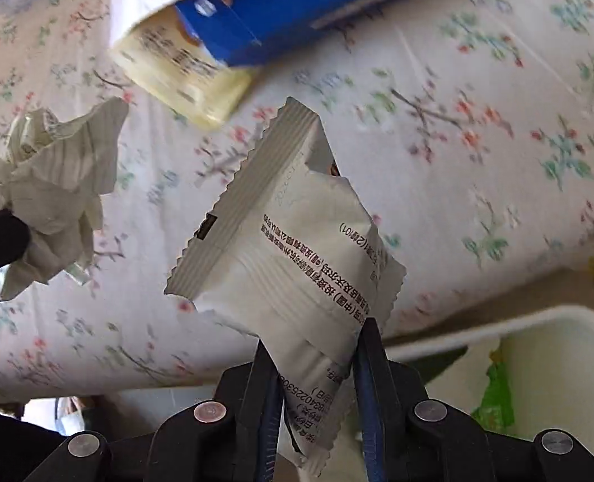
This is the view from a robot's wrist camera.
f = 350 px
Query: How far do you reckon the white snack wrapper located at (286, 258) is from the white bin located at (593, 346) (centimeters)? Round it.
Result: 24
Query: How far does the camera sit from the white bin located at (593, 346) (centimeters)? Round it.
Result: 20
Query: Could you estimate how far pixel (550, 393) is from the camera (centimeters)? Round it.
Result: 27
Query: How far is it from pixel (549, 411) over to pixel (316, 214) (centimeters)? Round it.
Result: 34
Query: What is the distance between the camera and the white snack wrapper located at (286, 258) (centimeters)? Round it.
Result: 10
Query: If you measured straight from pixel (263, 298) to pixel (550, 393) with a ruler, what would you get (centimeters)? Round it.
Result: 32
